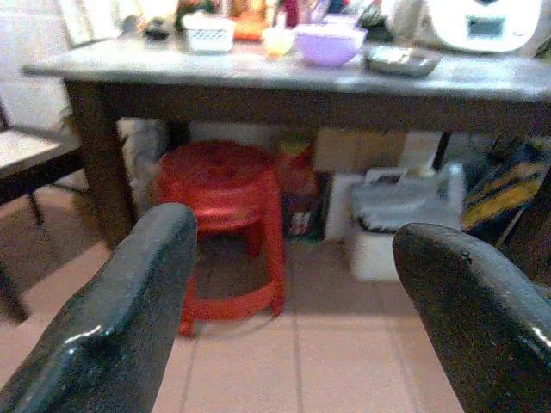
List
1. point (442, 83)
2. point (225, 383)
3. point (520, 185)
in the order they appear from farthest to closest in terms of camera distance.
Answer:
point (520, 185) > point (225, 383) > point (442, 83)

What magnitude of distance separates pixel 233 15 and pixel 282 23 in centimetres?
15.2

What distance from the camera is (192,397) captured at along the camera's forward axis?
2.723 ft

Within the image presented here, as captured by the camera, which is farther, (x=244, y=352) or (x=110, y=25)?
(x=110, y=25)

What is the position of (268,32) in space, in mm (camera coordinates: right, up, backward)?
(-21, 384, -766)

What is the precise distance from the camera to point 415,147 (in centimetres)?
120.0

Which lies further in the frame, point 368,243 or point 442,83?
point 368,243

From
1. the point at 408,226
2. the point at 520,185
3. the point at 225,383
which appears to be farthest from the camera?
the point at 520,185

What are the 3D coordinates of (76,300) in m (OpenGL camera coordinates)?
(-0.036, -0.017, -0.062)

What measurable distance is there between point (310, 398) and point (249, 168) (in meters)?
0.581

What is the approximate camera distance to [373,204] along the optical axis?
1.086 meters

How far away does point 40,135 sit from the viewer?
39.80 inches

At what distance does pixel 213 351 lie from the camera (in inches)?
36.53

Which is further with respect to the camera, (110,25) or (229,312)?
(110,25)

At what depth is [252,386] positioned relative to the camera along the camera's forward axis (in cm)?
85.7

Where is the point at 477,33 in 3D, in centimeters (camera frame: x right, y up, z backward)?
(52.3, 45.1, -90.6)

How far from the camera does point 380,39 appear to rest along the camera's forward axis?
1.063 m

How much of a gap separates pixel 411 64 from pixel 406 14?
63.8 centimetres

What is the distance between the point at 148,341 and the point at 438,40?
1.101 m

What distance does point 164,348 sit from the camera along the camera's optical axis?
77 mm

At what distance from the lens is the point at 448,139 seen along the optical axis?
1313 mm

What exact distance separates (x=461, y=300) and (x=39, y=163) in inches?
40.64

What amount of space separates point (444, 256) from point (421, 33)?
114.1cm
